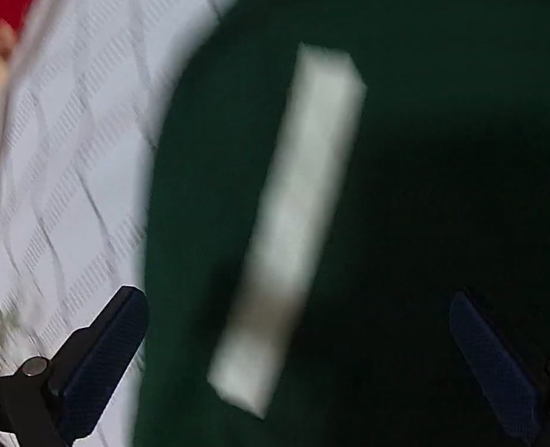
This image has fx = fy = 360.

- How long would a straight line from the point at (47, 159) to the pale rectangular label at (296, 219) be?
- ~173 mm
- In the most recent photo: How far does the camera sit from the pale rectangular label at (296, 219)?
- ~147 mm
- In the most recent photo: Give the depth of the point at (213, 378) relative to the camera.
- ~156 mm
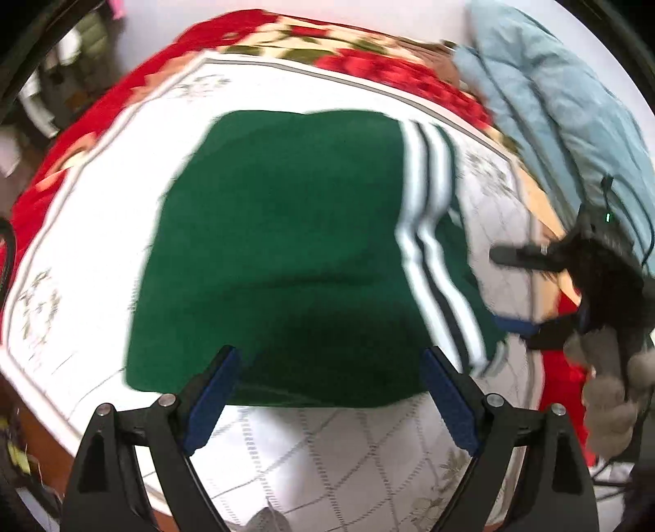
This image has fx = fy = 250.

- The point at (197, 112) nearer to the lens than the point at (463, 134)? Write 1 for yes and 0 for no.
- 1
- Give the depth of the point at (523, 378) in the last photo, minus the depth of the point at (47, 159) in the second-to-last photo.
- 41 mm
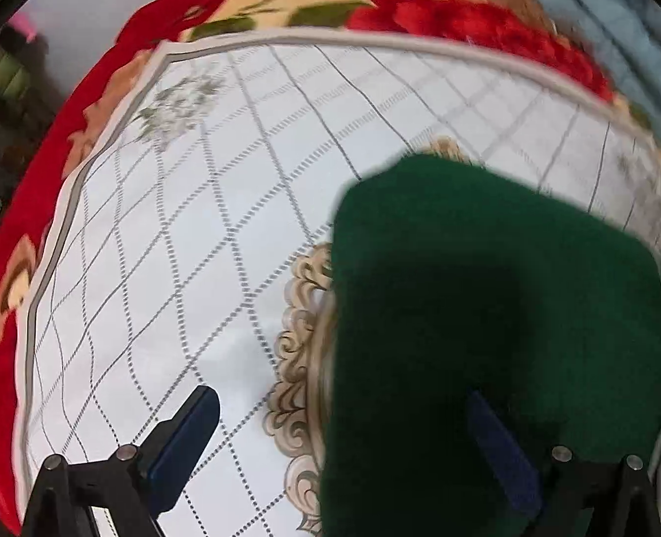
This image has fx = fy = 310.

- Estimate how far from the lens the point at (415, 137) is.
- ~242 mm
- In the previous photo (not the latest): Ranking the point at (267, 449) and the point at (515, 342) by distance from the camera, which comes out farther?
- the point at (515, 342)
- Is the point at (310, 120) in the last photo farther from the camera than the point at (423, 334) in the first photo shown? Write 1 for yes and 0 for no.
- 1
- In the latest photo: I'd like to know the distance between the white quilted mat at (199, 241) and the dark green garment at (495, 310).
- ~204 mm
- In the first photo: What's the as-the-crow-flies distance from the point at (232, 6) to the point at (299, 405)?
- ~191 mm
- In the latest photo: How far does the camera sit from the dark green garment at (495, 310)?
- ~111 mm
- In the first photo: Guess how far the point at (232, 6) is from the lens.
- ~162 mm
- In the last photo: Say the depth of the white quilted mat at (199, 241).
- ~220 mm
